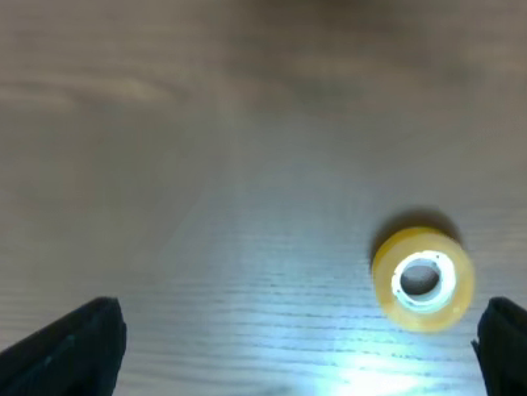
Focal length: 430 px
<question>How wide do my fingers need to spread to hold the tape roll?</question>
<answer>54 millimetres</answer>
<question>What's the depth to the tape roll?</question>
<answer>233 millimetres</answer>
